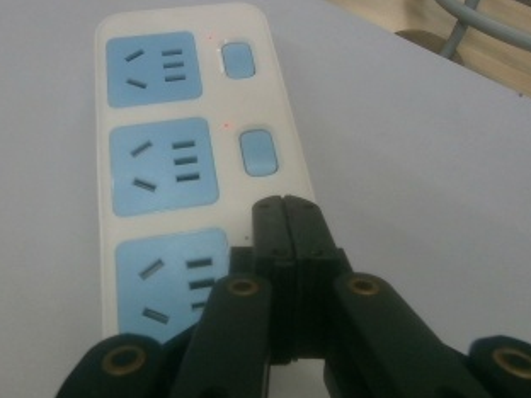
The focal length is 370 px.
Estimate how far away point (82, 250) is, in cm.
14.3
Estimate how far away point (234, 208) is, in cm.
12.0
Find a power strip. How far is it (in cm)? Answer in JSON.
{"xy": [201, 153], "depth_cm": 12.7}
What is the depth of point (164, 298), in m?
0.108
